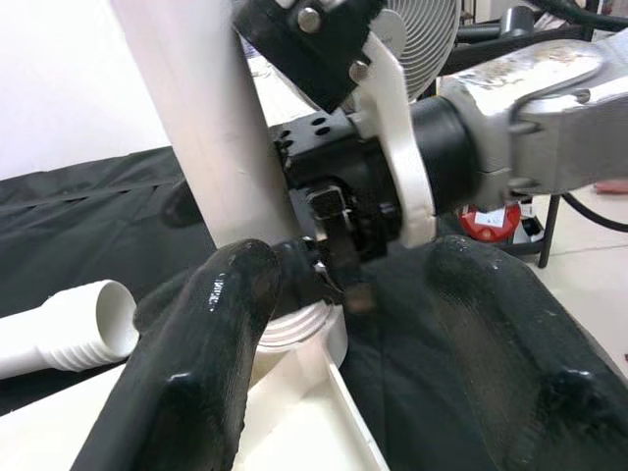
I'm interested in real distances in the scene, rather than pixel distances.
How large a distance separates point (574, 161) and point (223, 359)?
0.146 metres

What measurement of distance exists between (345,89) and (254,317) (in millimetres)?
76

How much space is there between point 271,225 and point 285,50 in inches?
2.59

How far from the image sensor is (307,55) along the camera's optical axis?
112 millimetres

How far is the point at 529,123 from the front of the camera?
0.463 feet

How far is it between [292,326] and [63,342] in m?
0.137

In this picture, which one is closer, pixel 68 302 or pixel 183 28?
pixel 183 28

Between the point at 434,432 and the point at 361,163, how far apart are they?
142 mm

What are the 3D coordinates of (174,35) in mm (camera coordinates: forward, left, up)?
(116, 42, 58)

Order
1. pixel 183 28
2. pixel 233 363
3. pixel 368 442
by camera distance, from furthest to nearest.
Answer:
pixel 368 442
pixel 183 28
pixel 233 363

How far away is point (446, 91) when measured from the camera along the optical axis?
0.159 meters

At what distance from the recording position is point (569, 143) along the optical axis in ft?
0.464

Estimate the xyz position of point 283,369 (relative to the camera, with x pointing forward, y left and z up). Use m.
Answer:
(0.205, 0.017, -0.069)

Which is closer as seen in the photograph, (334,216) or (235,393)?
(235,393)

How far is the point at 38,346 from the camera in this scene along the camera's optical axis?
23.4 cm

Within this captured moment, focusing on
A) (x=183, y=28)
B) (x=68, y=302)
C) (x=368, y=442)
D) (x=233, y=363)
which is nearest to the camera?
(x=233, y=363)

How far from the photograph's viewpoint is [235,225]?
152mm

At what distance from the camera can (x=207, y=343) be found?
0.060m

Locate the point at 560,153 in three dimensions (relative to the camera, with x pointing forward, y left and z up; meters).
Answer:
(0.143, -0.088, 0.029)

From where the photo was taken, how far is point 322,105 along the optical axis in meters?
0.124

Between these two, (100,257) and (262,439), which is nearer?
(262,439)

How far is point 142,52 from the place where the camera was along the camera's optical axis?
11.7 cm

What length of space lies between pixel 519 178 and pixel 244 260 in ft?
0.401
